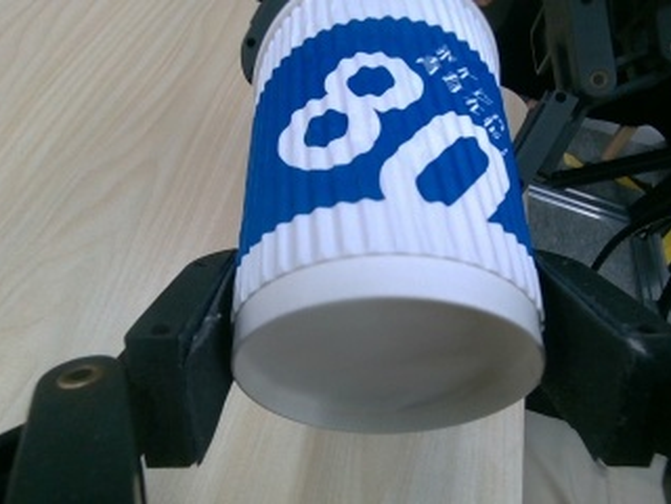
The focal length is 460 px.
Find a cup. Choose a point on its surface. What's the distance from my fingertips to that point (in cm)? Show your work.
Where the fingertips would meet: pixel (376, 282), depth ≈ 11.4 cm
Cup: pixel (386, 158), depth ≈ 7.5 cm
Forward = object depth - fingertip depth = 7.5 - 11.4 = -3.9 cm
Right of the fingertips ≈ -0.2 cm
Down from the fingertips ≈ -2.3 cm
Total distance = √(forward² + right² + down²) = √((-3.9)² + (-0.2)² + (-2.3)²) = 4.5 cm
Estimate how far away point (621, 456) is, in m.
0.071
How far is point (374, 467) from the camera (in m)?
0.208
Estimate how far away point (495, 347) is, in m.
0.074
